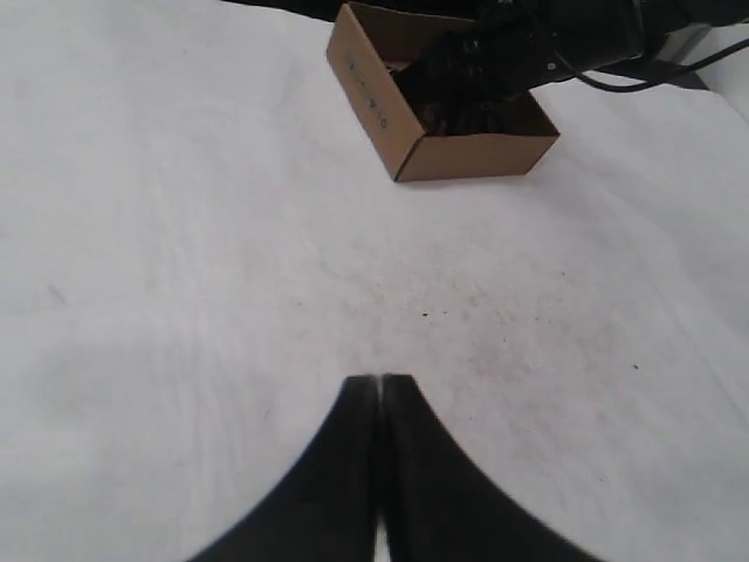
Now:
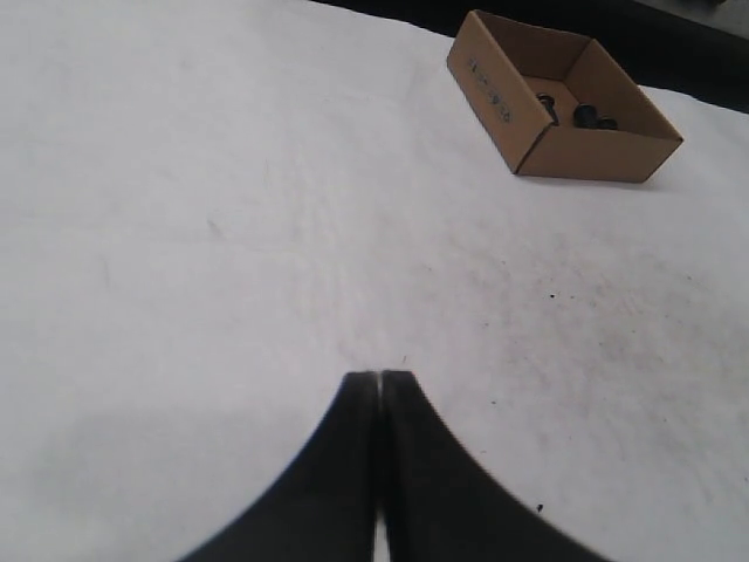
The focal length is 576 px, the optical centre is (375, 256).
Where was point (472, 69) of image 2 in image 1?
[349, 68]
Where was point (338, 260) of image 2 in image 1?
[200, 309]
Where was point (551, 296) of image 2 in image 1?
[424, 315]
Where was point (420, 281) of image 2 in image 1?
[289, 319]
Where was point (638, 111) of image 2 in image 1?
[517, 103]
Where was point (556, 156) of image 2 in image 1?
[433, 162]
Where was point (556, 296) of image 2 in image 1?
[429, 314]
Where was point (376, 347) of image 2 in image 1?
[238, 402]
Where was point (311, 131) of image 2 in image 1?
[172, 157]
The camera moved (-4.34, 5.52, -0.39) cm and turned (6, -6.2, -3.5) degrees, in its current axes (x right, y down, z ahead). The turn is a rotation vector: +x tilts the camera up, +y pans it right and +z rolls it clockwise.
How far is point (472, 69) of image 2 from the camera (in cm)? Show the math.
Same point in image 1: (349, 68)
Lens distortion: small
Corrected for the turn = (349, 68) rotated by (-6, 6.2, 3.5) degrees = (421, 133)
Shift in y = 133 − 69 = 64 px
Pixels from centre = 133 − 256 = -123 px
Depth = (focal length × move down − pixels from centre × move ahead) / shift = (576 × 5.52 − (-123) × (-0.39)) / 64 = (3179.52 − 47.97) / 64 = 3131.55 / 64 = 48.9 cm
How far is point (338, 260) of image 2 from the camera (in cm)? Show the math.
Same point in image 1: (200, 309)
Lens distortion: small
Corrected for the turn = (200, 309) rotated by (-6, 6.2, 3.5) degrees = (260, 360)
Shift in y = 360 − 260 = 100 px
Pixels from centre = 360 − 256 = 104 px
Depth = (focal length × move down − pixels from centre × move ahead) / shift = (576 × 5.52 − 104 × (-0.39)) / 100 = (3179.52 − (-40.56)) / 100 = 3220.08 / 100 = 32.2 cm
